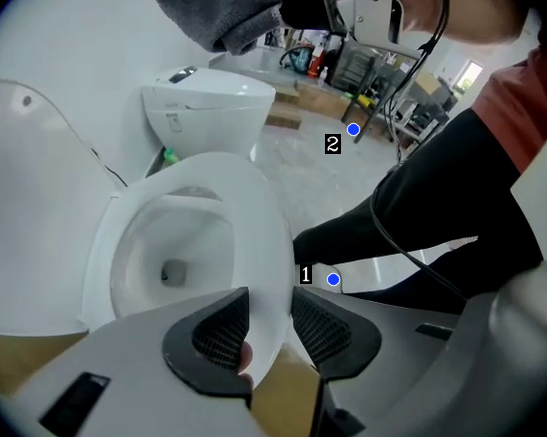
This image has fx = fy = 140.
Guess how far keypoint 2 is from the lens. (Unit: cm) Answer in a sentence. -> That's 140.6 centimeters.
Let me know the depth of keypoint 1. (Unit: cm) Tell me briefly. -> Looks like 72.5 centimeters.
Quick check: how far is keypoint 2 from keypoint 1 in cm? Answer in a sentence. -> It comes to 162.0 centimeters.
